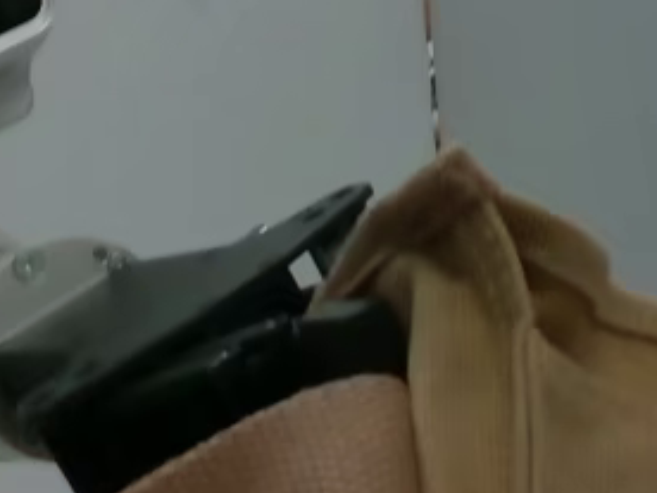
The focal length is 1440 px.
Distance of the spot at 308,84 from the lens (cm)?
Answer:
Approximately 93.9 centimetres
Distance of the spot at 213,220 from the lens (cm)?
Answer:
Approximately 91.4 centimetres
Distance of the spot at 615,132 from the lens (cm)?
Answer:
Approximately 82.9 centimetres
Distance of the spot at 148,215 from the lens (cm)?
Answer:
Approximately 89.5 centimetres
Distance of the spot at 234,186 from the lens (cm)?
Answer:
Approximately 92.0 centimetres
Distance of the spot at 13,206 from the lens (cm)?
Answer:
Approximately 85.9 centimetres
